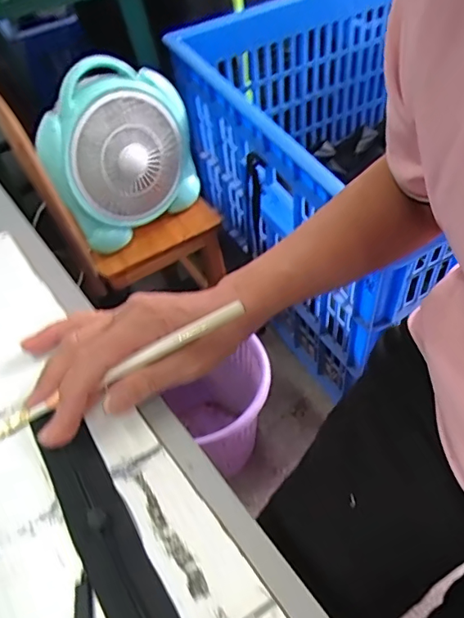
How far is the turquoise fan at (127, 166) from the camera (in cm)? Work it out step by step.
Edge pixels: (84, 58), (177, 213)
Real size ≈ 27.6 cm
Size in pixels = √((177 - 84)² + (213 - 58)²) = 181 px
Focal length ≈ 520 px
Distance = focal length × real size / size in pixels = 520 × 27.6 / 181 = 79.3 cm
